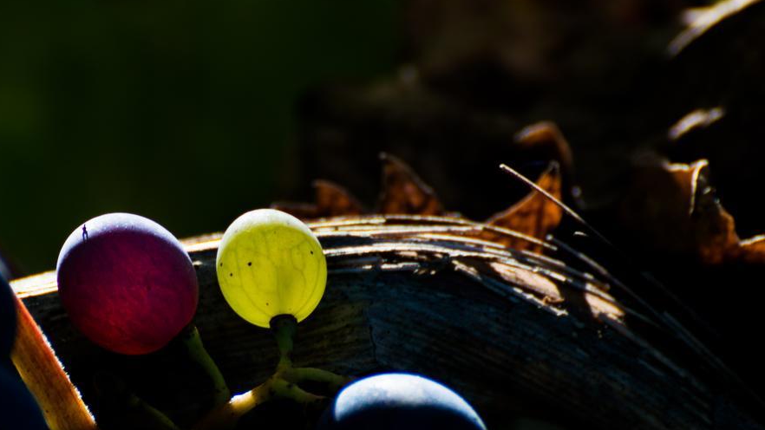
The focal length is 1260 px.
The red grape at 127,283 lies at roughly 0.10 meters from the camera.
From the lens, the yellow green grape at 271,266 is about 0.11 meters away.
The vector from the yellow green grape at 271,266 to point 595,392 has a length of 0.03 meters.
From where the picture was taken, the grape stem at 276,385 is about 0.10 meters away.
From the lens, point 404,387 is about 0.10 meters away.
